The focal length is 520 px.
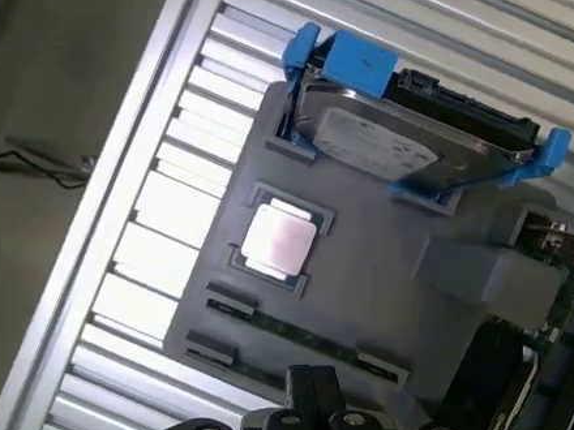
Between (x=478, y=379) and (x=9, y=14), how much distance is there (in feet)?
4.25

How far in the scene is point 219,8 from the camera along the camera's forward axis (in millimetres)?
364

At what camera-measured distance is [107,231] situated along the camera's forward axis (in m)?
0.36

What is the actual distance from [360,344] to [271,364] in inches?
2.48

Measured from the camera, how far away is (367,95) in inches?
8.12

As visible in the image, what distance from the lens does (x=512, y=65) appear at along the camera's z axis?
1.205 feet

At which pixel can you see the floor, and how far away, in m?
[25,237], 1.184 m

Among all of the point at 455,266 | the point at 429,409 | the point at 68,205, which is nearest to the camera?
the point at 455,266

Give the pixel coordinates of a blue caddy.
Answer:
[415,133]

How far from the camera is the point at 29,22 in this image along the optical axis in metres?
1.18

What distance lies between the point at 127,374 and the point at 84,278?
0.247 feet

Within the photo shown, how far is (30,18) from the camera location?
1.18 meters

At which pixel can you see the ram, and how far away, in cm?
(299, 330), 35.4 cm

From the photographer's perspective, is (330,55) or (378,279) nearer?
(330,55)

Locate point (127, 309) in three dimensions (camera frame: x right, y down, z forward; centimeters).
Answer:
(-11.4, 6.7, 36.0)

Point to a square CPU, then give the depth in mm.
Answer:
(281, 237), 342 mm

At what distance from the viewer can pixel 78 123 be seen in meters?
1.18

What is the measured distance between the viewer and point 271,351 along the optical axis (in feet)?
1.16

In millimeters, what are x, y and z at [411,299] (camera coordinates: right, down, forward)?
(86, 58, 357)

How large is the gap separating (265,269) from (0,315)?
1085 millimetres

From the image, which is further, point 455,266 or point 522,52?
point 522,52

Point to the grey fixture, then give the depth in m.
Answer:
(378, 296), 0.356 m
